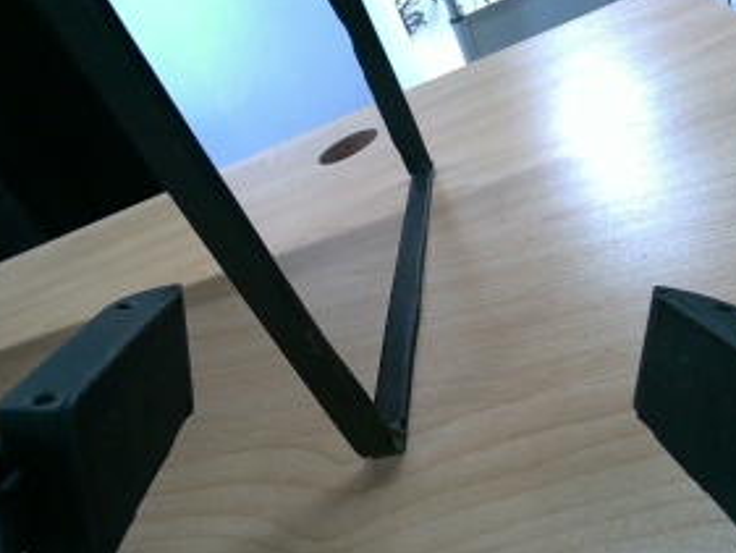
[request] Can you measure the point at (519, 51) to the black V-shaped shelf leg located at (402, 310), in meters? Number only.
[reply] 0.300
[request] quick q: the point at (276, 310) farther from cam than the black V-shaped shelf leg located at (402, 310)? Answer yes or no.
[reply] no
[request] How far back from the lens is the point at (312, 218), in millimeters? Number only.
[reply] 351
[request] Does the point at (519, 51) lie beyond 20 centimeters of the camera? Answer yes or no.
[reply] yes
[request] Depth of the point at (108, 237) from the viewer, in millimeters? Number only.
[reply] 543
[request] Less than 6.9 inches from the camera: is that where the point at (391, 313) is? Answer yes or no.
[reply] no
